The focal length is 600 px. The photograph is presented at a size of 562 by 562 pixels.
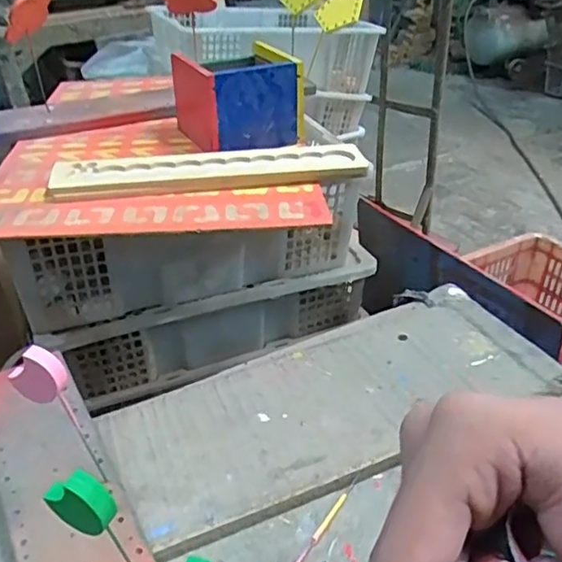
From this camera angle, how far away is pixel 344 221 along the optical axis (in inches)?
34.23

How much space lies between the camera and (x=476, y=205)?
2.341m

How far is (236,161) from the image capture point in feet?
2.503

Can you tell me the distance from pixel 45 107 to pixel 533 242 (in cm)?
99.2

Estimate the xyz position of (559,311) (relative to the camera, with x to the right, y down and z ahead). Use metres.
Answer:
(0.620, 0.067, 1.342)

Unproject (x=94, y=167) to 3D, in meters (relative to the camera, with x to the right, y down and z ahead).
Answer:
(-0.228, -0.138, 0.740)

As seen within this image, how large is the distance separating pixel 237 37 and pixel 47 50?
1318mm

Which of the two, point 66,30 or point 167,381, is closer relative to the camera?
point 167,381

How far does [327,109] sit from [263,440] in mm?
1057

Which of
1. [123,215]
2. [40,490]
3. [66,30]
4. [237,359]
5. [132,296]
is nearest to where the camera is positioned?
[40,490]

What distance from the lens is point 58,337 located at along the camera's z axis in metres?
0.744

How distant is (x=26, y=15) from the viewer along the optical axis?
2.643 feet

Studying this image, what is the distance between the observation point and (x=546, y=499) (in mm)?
153

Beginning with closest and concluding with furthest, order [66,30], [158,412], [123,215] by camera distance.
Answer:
[158,412], [123,215], [66,30]

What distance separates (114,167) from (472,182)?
203.7cm

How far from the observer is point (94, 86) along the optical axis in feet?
3.654

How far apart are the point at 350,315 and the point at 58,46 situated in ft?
5.922

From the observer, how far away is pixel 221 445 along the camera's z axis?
0.551m

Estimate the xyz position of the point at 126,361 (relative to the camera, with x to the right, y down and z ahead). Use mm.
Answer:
(-209, 109, 815)

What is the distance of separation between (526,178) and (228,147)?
2164 mm

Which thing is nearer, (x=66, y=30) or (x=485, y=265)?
(x=485, y=265)

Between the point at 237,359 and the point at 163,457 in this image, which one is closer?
the point at 163,457

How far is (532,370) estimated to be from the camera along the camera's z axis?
0.611 metres
